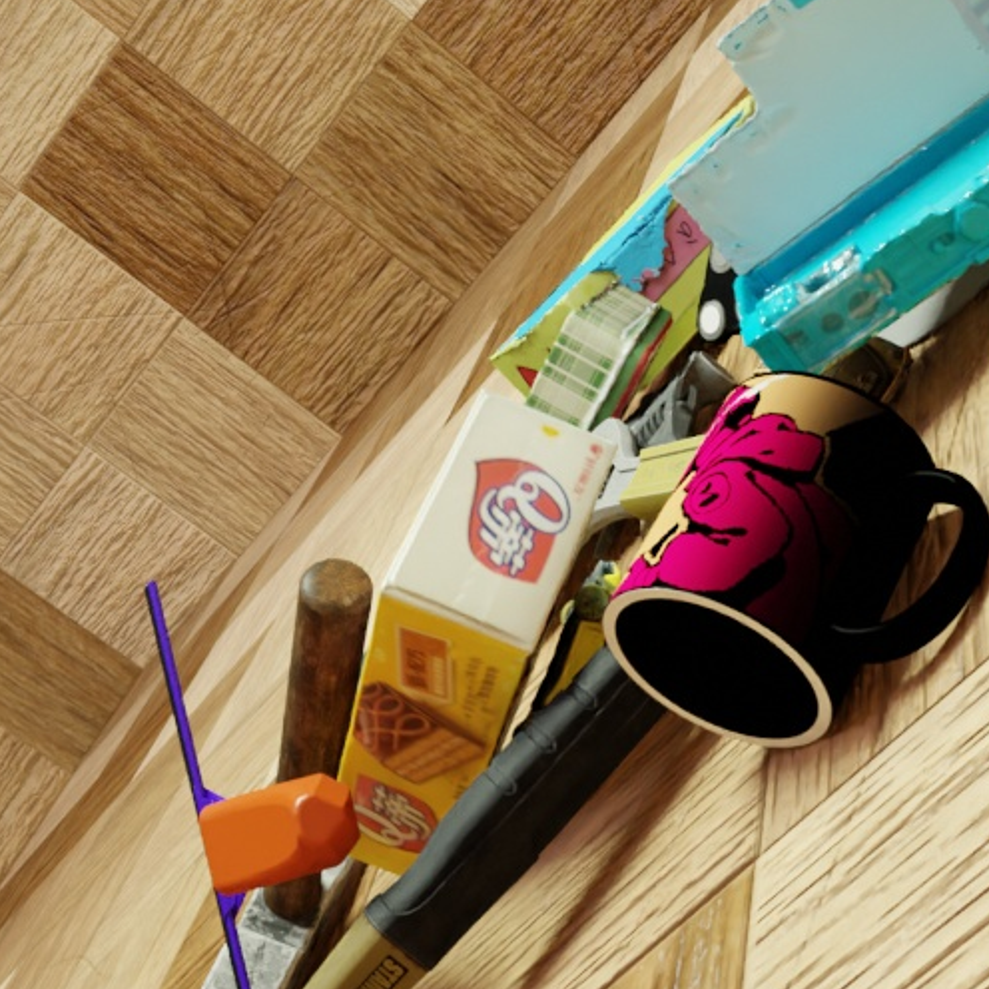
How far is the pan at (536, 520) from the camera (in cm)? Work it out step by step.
Edge pixels: (618, 418), (502, 646)
True size ~ 16.2 cm
Size in pixels = sqrt((618 - 502)**2 + (646 - 418)**2) = 256 px
Focal length ~ 1830 px
Distance = focal length * true size / size in pixels = 1830 * 16.2 / 256 = 115.8 cm
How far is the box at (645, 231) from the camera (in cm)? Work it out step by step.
Edge pixels: (752, 105), (501, 373)
True size ~ 23.3 cm
Size in pixels = sqrt((752 - 501)**2 + (373 - 105)**2) = 367 px
Distance = focal length * true size / size in pixels = 1830 * 23.3 / 367 = 116.2 cm
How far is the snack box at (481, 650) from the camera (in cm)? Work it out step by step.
Edge pixels: (542, 413), (361, 859)
True size ~ 20.6 cm
Size in pixels = sqrt((542 - 361)**2 + (859 - 413)**2) = 481 px
Distance = focal length * true size / size in pixels = 1830 * 20.6 / 481 = 78.4 cm
